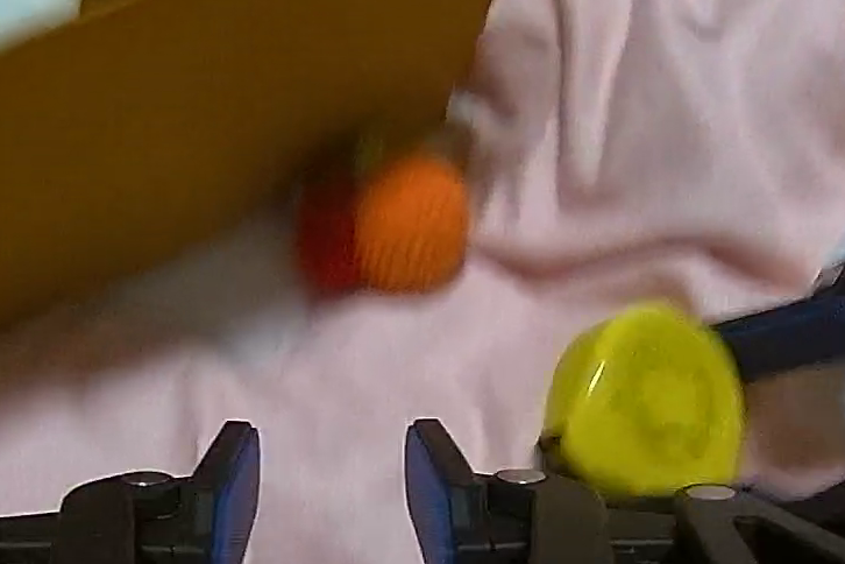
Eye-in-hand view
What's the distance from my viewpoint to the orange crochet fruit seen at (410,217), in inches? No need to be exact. 10 in
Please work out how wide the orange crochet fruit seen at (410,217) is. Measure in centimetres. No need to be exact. 4 cm
